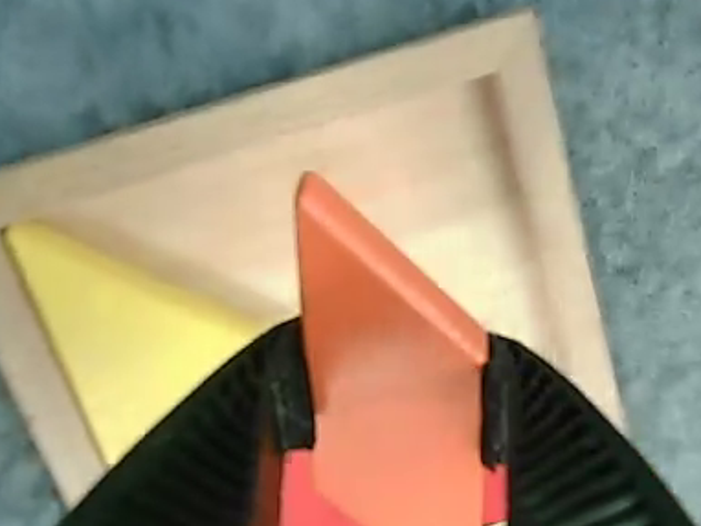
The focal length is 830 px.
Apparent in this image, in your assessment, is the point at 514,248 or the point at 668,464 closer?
the point at 514,248

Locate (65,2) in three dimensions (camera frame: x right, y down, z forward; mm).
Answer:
(-53, -49, 158)

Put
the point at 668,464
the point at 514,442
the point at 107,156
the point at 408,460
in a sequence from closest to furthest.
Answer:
the point at 514,442 < the point at 408,460 < the point at 107,156 < the point at 668,464

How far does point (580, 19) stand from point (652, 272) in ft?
0.201

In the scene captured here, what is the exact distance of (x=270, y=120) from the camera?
0.159m

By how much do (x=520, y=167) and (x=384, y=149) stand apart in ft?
0.094

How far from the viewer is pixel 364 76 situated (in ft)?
0.516

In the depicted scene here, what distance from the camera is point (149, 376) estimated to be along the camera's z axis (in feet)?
0.571

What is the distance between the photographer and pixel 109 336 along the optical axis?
0.170m

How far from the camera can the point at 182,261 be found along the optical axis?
6.87 inches

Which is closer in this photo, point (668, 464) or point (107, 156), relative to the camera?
point (107, 156)

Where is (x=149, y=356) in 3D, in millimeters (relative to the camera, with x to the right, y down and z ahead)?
(-40, 18, 172)

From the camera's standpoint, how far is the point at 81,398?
17.4 cm

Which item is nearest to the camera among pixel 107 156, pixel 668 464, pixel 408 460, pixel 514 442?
pixel 514 442

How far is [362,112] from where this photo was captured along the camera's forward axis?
6.57 inches

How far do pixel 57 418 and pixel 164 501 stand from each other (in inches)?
3.65

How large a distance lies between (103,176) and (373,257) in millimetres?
71

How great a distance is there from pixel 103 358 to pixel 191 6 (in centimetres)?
7.1

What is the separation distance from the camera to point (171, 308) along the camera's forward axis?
169 mm

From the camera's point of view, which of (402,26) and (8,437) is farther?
(8,437)

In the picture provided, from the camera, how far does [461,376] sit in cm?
11.9

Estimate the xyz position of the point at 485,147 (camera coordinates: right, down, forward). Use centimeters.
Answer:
(2.8, -2.4, 17.2)

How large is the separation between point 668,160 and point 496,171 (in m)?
0.041
